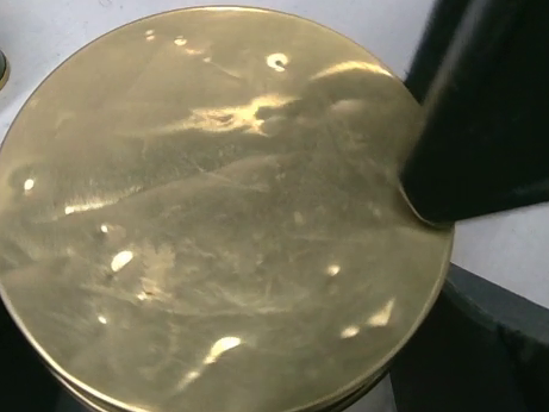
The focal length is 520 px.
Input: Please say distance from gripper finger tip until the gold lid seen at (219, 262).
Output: around 0.067m
